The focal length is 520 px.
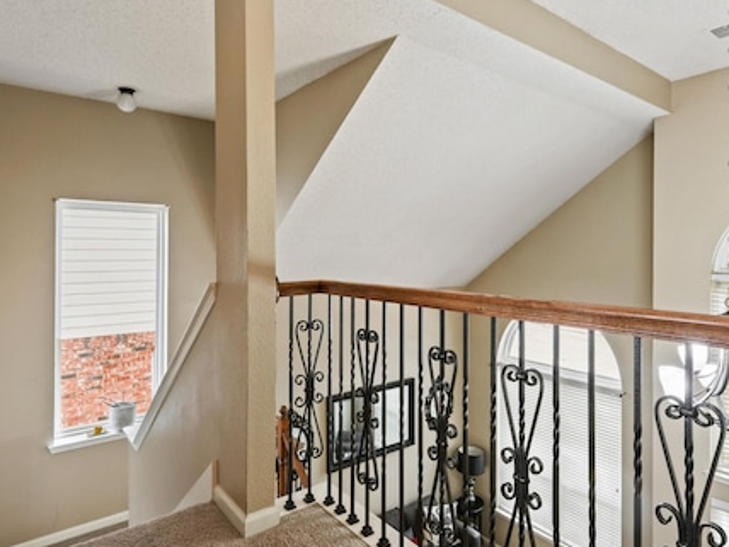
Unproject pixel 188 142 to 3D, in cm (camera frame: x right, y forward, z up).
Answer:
(-156, 471, 118)

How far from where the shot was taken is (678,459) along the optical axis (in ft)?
12.7

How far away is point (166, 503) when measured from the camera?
8.70 feet

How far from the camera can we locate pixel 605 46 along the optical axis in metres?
3.34

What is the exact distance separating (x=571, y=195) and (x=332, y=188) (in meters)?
2.68

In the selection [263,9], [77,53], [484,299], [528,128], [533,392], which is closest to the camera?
[484,299]

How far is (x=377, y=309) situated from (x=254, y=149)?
12.1 ft

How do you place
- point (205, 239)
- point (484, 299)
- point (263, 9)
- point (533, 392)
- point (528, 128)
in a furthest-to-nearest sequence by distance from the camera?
point (533, 392)
point (205, 239)
point (528, 128)
point (263, 9)
point (484, 299)

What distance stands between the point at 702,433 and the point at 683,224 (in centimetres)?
162

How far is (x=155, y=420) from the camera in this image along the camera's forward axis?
2806 millimetres

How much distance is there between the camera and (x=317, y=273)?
4.71m

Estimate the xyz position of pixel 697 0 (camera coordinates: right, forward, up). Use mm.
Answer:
(1880, 2723, 1539)

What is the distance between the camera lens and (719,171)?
12.1 ft

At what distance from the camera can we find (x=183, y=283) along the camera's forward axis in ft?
15.5

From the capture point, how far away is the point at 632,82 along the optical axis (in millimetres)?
3571

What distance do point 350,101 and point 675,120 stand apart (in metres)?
2.69

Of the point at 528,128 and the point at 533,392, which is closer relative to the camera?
the point at 528,128

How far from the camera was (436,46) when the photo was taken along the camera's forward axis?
2938 mm

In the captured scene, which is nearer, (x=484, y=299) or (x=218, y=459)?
(x=484, y=299)

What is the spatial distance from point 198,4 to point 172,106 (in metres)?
1.99

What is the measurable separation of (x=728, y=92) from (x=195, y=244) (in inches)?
178

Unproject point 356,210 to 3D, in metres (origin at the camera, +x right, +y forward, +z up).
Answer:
(-0.05, 4.15, 0.51)

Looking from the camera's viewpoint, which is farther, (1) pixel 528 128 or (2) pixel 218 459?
(1) pixel 528 128
